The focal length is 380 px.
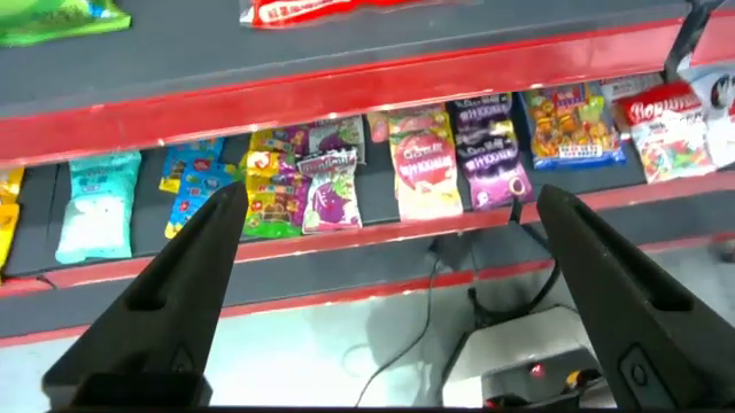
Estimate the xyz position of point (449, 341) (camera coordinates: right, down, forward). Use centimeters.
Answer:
(22.8, 35.7, 106.4)

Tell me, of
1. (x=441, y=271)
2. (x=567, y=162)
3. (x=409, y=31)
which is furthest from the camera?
(x=441, y=271)

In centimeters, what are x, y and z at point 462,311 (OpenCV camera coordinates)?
(26.7, 27.7, 107.8)

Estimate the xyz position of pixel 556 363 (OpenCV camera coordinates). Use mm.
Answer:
(431, 341, 867)

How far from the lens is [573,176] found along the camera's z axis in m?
0.68

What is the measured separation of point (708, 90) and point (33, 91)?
0.96 m

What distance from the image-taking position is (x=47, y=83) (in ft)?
0.98

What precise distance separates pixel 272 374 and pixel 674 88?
1.15 meters

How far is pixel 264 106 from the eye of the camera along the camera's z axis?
29.8 centimetres

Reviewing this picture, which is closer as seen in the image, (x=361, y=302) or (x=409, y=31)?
(x=409, y=31)

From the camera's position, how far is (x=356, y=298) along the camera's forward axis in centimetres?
109.2

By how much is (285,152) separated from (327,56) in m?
0.45

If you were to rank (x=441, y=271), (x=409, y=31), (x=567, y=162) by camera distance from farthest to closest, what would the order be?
(x=441, y=271)
(x=567, y=162)
(x=409, y=31)

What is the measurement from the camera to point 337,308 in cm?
110.4

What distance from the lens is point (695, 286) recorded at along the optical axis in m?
1.09

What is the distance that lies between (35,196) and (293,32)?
0.83m

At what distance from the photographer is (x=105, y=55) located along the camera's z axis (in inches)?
12.02

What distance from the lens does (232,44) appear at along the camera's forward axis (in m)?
0.30

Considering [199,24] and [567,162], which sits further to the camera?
[567,162]

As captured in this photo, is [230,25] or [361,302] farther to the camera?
[361,302]

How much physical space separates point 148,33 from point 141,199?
544mm

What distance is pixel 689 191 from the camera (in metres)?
0.70

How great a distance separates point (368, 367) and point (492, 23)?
0.98 m
